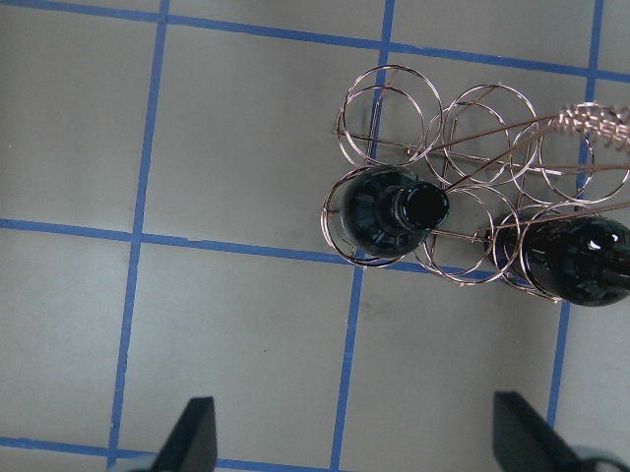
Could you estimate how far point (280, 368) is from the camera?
50.1 centimetres
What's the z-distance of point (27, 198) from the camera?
48.8 centimetres
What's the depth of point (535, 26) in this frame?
50.5 centimetres
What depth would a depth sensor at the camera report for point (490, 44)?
50.3 centimetres
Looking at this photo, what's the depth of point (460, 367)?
50.8 centimetres
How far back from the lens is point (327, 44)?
49.6 centimetres
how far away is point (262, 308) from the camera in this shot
49.9 centimetres
